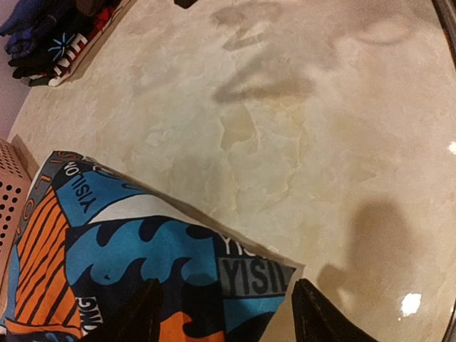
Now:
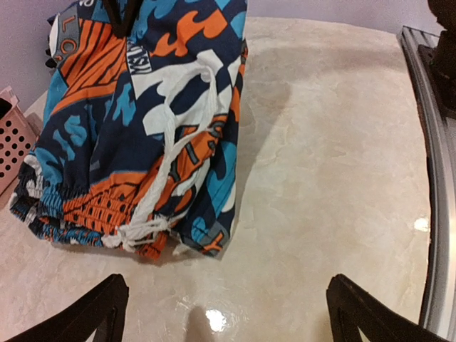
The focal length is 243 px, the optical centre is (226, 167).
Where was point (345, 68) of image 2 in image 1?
[362, 26]
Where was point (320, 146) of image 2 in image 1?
[344, 165]
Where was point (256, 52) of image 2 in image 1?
[242, 13]
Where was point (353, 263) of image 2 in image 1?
[376, 318]
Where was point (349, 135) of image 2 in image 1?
[380, 142]
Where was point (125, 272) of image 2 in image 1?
hidden
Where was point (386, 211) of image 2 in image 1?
[419, 253]
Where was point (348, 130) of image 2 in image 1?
[378, 134]
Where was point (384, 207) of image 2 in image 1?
[418, 248]
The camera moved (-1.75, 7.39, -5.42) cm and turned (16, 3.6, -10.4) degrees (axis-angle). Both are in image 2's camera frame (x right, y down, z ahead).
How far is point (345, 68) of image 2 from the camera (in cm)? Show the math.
In image 1: (362, 26)
Lens distortion: too large to triangulate
Depth by eye ≈ 27.6 cm
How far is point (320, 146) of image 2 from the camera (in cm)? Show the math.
In image 1: (344, 165)
Lens distortion: too large to triangulate
Depth by eye ≈ 20.5 cm
